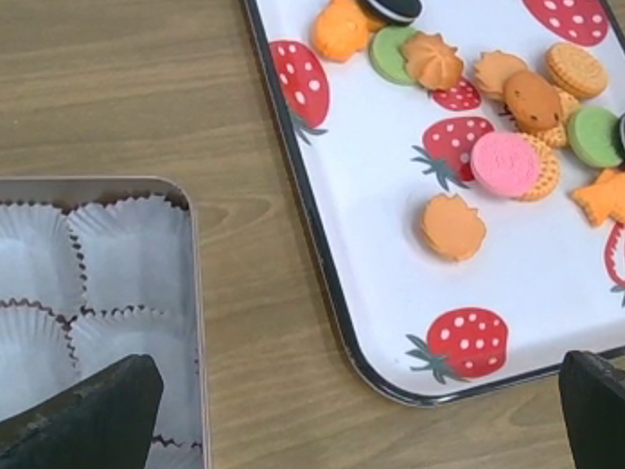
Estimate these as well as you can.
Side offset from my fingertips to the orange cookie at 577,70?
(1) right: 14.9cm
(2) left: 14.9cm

(1) right: 14.9cm

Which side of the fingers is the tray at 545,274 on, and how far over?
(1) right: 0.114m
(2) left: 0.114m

(1) right: 0.114m

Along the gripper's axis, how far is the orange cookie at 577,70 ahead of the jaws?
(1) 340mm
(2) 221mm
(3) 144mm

(1) 340mm

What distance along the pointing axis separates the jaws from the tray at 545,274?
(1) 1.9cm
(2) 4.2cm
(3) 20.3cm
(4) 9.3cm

(3) 20.3cm

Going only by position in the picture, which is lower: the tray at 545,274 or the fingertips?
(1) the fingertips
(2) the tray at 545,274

(1) the fingertips

